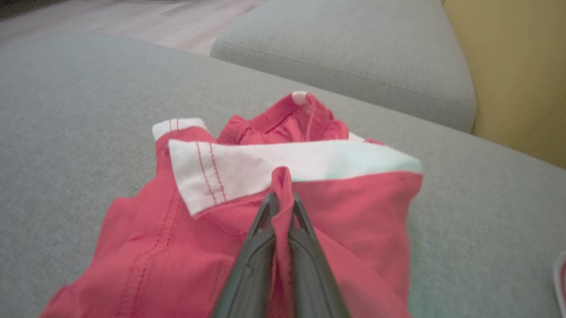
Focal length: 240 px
| less depth (the spot at (470, 169) vs the spot at (426, 307)) | the spot at (426, 307) |
| Euclidean distance the spot at (32, 265) to the spot at (428, 10) | 99.2cm |
| camera depth of the spot at (298, 246) | 7.0cm |
| distance from the spot at (396, 73) to the spot at (426, 307) | 41.1cm |
